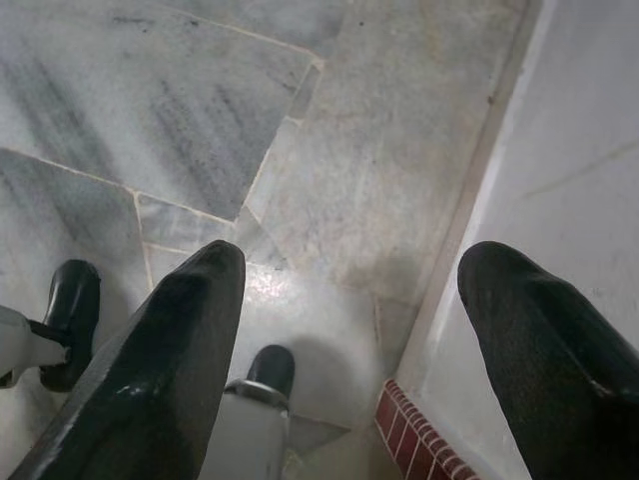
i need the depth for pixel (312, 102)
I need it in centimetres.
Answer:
The depth is 68.2cm.
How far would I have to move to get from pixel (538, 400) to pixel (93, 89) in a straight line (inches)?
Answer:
My estimate is 30.7in.
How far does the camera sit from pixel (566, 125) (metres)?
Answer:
About 0.456m.
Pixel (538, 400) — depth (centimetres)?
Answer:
Roughly 6.9cm from the viewpoint.
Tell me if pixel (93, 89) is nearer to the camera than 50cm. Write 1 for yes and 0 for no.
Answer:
0
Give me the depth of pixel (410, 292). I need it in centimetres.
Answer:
Maybe 65.3cm.
